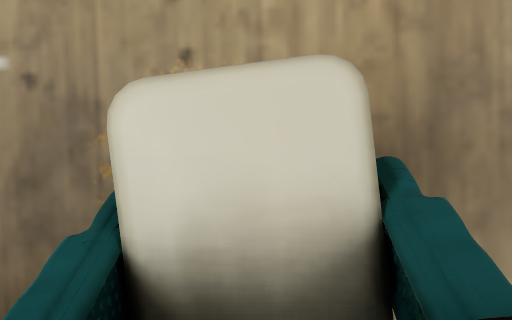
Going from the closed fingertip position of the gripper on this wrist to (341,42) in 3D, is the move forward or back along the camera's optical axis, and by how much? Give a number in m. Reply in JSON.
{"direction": "forward", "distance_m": 0.112}

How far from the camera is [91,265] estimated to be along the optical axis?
0.110m

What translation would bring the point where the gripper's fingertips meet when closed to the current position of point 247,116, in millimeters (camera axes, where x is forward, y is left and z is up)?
(-41, 3, 28)

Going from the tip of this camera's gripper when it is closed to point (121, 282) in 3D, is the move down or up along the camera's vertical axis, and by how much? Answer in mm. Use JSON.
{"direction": "down", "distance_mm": 18}

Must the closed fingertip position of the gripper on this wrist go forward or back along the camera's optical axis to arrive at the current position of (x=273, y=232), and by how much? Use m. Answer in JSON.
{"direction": "back", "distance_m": 0.041}

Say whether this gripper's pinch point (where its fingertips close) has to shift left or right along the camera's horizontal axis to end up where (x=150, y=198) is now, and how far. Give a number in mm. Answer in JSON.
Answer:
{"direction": "left", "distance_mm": 28}

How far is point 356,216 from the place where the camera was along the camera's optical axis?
0.361 feet

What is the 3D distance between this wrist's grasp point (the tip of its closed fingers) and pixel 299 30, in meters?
0.151

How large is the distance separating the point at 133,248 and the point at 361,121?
0.068 meters

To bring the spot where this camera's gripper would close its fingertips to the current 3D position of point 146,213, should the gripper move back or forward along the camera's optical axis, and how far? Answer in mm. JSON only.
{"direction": "back", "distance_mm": 38}

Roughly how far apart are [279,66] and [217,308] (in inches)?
2.56

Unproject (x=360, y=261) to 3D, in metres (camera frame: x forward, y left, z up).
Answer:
(0.110, -0.027, -0.026)

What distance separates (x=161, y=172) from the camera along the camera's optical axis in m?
0.114

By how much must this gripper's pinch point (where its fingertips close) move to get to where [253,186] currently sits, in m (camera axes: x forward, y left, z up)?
(-0.041, 0.001, 0.010)

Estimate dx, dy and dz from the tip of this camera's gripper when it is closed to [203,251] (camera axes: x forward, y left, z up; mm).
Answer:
(-39, 14, -7)

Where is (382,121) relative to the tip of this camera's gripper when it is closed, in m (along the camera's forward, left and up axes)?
(0.111, -0.076, 0.040)

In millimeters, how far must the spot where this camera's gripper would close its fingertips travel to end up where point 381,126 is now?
140

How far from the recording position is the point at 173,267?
114 millimetres

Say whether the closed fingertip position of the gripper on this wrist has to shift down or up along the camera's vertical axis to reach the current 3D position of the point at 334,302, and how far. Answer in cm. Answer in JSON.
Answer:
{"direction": "down", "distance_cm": 2.0}

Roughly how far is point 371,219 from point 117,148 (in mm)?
69
